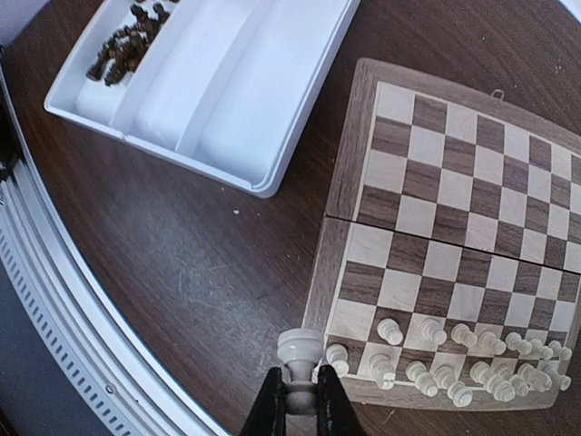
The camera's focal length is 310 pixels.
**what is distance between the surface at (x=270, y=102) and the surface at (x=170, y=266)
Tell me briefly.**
Just about 173mm.

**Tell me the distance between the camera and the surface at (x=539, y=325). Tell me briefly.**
Looks like 211mm.

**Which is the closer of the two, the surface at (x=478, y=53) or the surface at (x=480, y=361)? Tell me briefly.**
The surface at (x=480, y=361) is the nearer one.

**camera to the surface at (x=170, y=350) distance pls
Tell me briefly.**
I'd say 254mm.

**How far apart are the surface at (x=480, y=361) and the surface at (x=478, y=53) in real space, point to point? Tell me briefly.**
Around 307mm, point to point.

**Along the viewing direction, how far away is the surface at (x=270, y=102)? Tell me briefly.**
Around 263mm.

